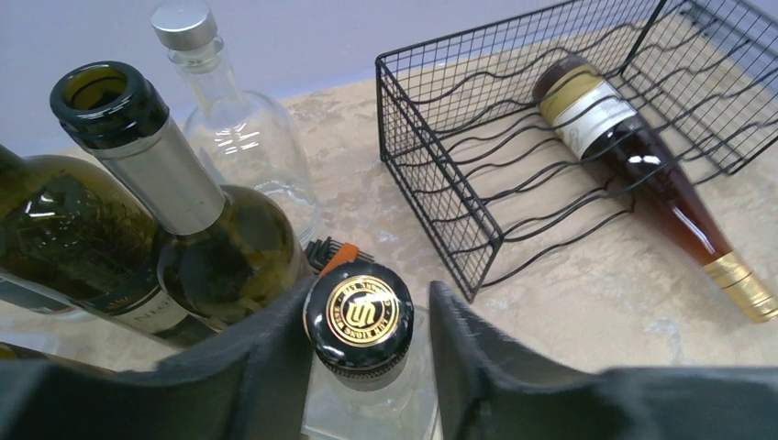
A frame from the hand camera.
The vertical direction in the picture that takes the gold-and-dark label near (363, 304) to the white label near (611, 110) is up.
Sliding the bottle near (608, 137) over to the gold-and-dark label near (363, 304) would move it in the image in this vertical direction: down.
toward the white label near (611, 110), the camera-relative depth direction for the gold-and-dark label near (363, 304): farther
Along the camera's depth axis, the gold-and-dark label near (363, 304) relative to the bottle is closer.
